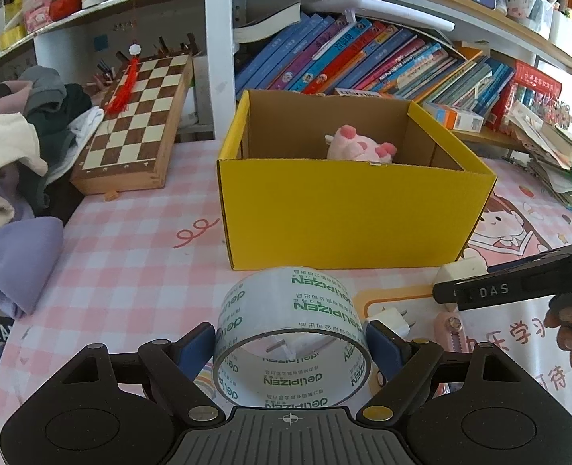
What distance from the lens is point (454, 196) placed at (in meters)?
0.225

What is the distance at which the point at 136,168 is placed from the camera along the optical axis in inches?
13.75

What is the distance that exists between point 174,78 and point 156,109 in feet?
0.247

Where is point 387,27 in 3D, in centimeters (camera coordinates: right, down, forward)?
(19.2, -40.4, 45.5)

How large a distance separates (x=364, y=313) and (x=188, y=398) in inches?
8.19

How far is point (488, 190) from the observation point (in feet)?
0.725

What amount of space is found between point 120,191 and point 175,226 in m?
0.133

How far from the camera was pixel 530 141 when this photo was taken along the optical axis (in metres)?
0.426

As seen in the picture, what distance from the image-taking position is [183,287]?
0.863 ft

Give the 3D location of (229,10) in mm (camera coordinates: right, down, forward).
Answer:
(-88, -347, 361)

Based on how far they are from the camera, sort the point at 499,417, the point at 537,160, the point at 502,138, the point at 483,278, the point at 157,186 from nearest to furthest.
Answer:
the point at 499,417, the point at 483,278, the point at 157,186, the point at 537,160, the point at 502,138

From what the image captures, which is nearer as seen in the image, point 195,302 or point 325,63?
point 195,302

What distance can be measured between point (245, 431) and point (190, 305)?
21.2 centimetres

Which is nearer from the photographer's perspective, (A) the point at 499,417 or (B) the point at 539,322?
(A) the point at 499,417

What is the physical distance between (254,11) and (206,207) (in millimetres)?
546

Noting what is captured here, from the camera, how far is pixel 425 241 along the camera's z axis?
0.260 m

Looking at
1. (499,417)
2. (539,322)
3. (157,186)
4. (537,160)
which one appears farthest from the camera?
(537,160)

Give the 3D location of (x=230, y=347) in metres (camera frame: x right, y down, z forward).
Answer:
(-0.022, 0.046, 0.112)

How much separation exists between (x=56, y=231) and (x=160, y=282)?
5.72 inches

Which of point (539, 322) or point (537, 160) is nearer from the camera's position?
point (539, 322)

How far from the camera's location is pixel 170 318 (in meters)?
0.237

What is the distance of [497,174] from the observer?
18.91 inches

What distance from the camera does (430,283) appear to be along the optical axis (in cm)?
27.1
